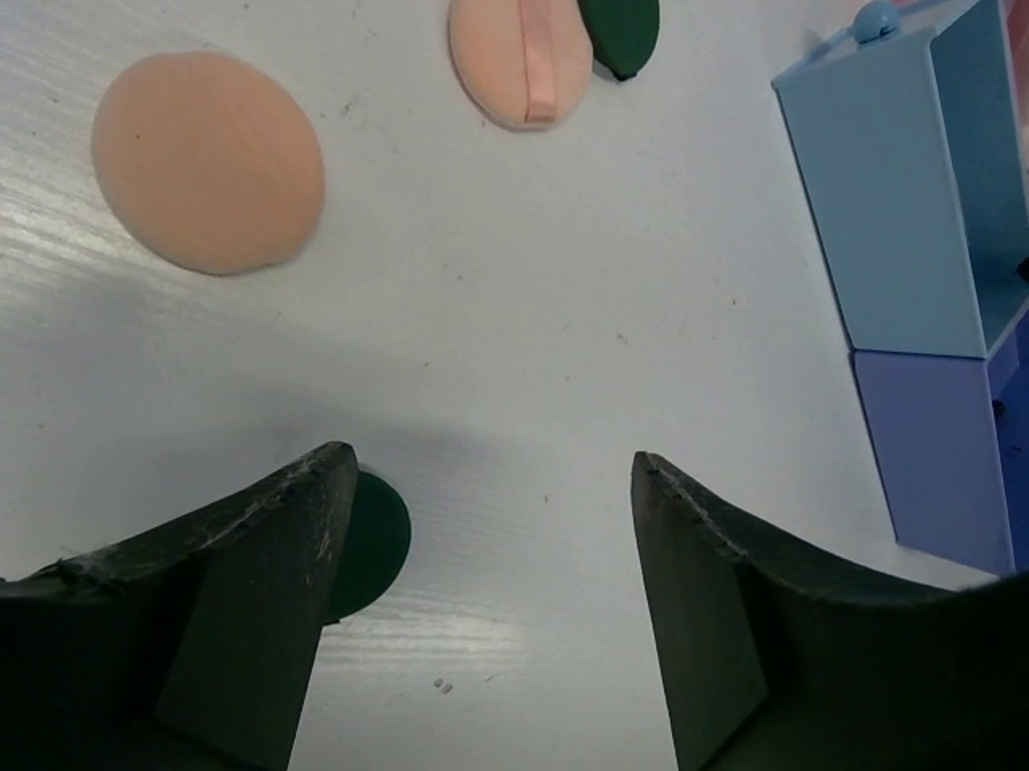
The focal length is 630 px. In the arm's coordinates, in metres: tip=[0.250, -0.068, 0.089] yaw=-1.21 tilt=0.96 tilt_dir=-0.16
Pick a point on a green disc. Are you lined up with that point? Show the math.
Green disc: at (377, 545)
Going straight down, the gripper lands at: (361, 422)
Offset right in the image ≈ 0.003 m
Offset up in the image ≈ -0.043 m
Image right, in the arm's axes = (cos(yaw), sin(yaw)) = (cos(-1.21), sin(-1.21)) = (0.353, -0.936)
Image up, in the arm's axes = (-sin(yaw), cos(yaw)) = (0.936, 0.353)
Move = offset right × image right + offset up × image up = 0.003 × (0.353, -0.936) + (-0.043) × (0.936, 0.353) = (-0.039, -0.018) m
Goal = tip + move = (0.250, -0.068) + (-0.039, -0.018) = (0.211, -0.086) m
Length of the move = √((-0.039)² + (-0.018)²) = 0.043 m
Lined up (within 0.02 m)? 0.043 ≥ 0.02, so no
